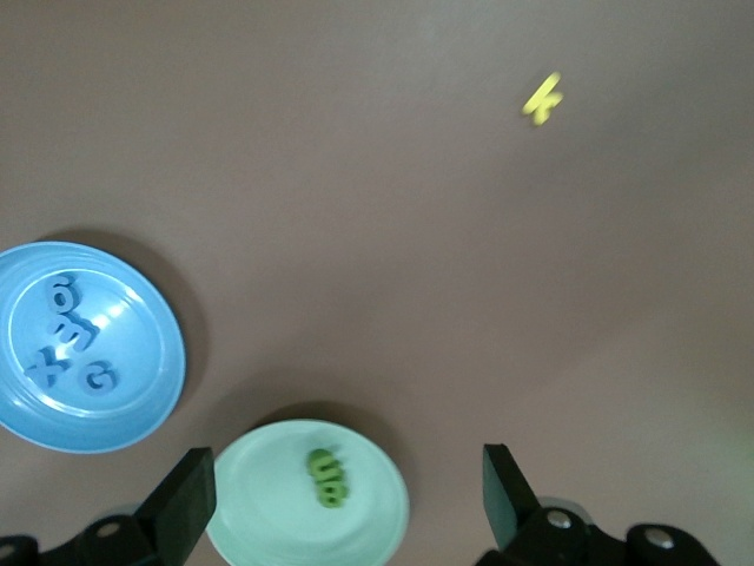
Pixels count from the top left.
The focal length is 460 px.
1. Do I correct left or right to get aligned with the blue plate seen at column 92, row 354?
Left.
